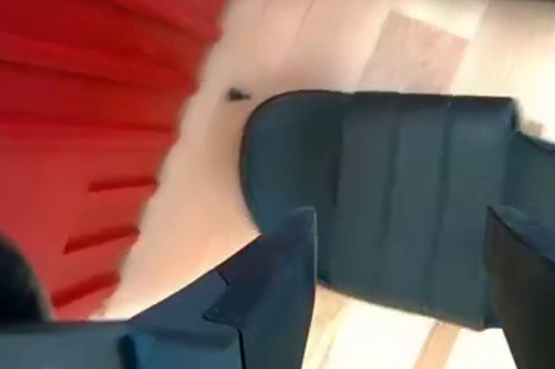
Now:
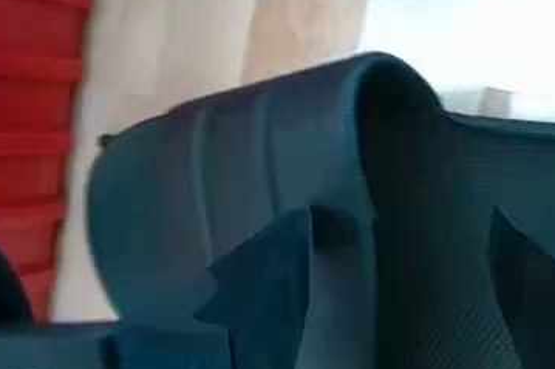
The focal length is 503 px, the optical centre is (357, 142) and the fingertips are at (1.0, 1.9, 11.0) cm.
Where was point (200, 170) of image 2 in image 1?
[383, 141]
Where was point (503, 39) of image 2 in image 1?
[545, 94]
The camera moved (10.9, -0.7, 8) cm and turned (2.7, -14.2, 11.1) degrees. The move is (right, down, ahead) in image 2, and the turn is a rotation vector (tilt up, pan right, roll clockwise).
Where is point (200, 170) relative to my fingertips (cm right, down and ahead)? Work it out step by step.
Same point in image 1: (383, 141)
Lens distortion: small
Corrected for the turn = (383, 141) rotated by (-2.7, 14.2, -11.1) degrees = (513, 147)
Disparity in x = 513 − 200 = 313 px
Pixels from centre = 513 − 357 = 156 px
Depth = (focal length × move right − pixels from centre × move ahead) ÷ disparity = (503 × 10.9 − 156 × 8) ÷ 313 = (5482.7 − 1248) ÷ 313 = 4234.7 ÷ 313 = 13.5 cm
Right of the camera = (x − centre x) × depth ÷ focal length = (200 − 357) × 13.5 ÷ 503 = -4.2 cm
Down from the camera = (y − centre y) × depth ÷ focal length = (170 − 142) × 13.5 ÷ 503 = 0.8 cm
Offset = (right, down, depth) − fingertips = (-4.2, 0.8, 13.5) − (1.0, 1.9, 11.0) = (-5.2, -1.1, 2.5) cm
If I closed now, would that point be between the fingertips? no
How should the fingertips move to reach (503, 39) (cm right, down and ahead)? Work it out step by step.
Same point in image 1: (545, 94)
Lens distortion: small
Corrected for the turn = (545, 94) rotated by (-2.7, 14.2, -11.1) degrees = (690, 60)
Disparity in x = 690 − 503 = 187 px
Pixels from centre = 690 − 357 = 333 px
Depth = (focal length × move right − pixels from centre × move ahead) ÷ disparity = (503 × 10.9 − 333 × 8) ÷ 187 = (5482.7 − 2664) ÷ 187 = 2818.7 ÷ 187 = 15.1 cm
Right of the camera = (x − centre x) × depth ÷ focal length = (503 − 357) × 15.1 ÷ 503 = 4.4 cm
Down from the camera = (y − centre y) × depth ÷ focal length = (39 − 142) × 15.1 ÷ 503 = -3.1 cm
Offset = (right, down, depth) − fingertips = (4.4, -3.1, 15.1) − (1.0, 1.9, 11.0) = (3.4, -5.0, 4.1) cm
If I closed now, would that point be between the fingertips? no
